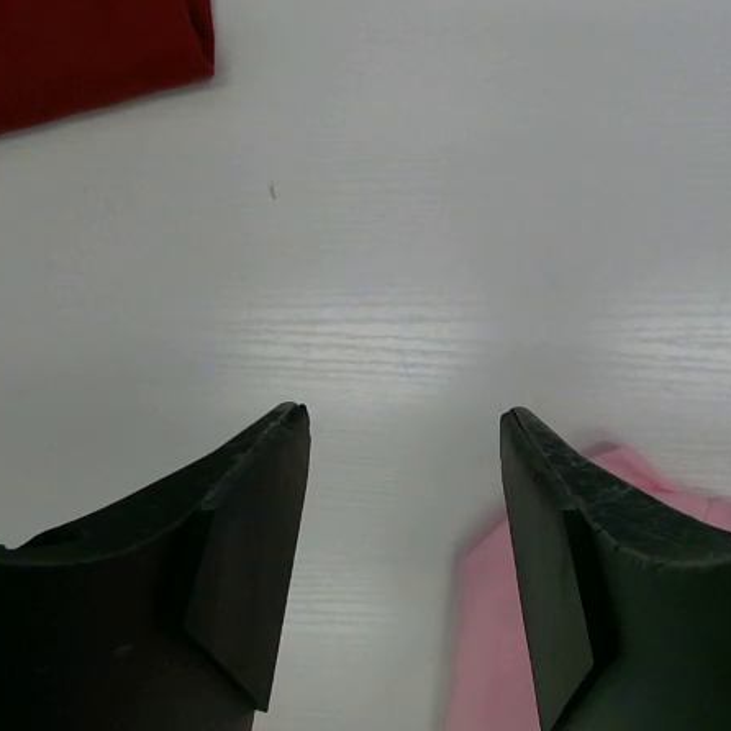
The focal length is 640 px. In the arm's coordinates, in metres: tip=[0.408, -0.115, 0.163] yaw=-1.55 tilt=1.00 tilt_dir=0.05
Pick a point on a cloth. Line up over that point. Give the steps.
Cloth: at (22, 35)
Going straight down, the gripper lands at: (435, 415)
Error right in the picture ≈ -0.186 m
Error up in the picture ≈ 0.176 m
Picture right, in the arm's axes = (cos(yaw), sin(yaw)) = (cos(-1.55), sin(-1.55)) = (0.021, -1.000)
Picture up, in the arm's axes = (-sin(yaw), cos(yaw)) = (1.000, 0.021)
Move = error right × picture right + error up × picture up = -0.186 × (0.021, -1.000) + 0.176 × (1.000, 0.021) = (0.172, 0.190) m
Goal = tip + move = (0.408, -0.115) + (0.172, 0.190) = (0.580, 0.075) m
Length of the move = √(0.172² + 0.190²) = 0.256 m
Lined up before the move (within 0.02 m)? 0.256 ≥ 0.02, so no
